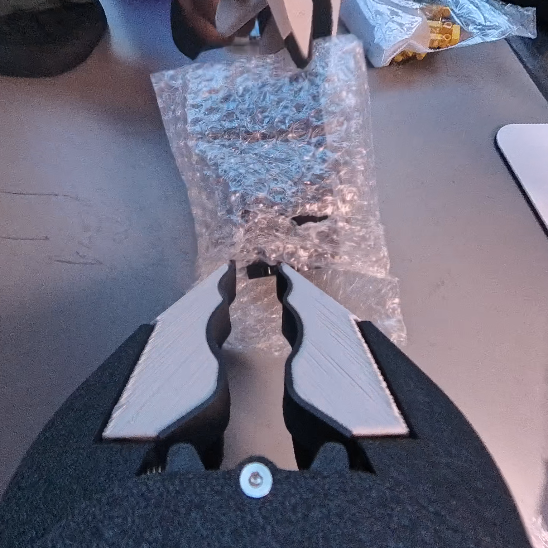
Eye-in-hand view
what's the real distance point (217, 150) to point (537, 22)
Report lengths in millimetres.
Just about 524 millimetres.
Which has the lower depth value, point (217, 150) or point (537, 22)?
The closer one is point (217, 150).
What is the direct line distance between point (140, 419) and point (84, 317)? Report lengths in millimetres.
Straight line: 138 millimetres.
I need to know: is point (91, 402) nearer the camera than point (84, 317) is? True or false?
True
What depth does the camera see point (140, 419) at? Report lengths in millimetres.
62 millimetres or so.
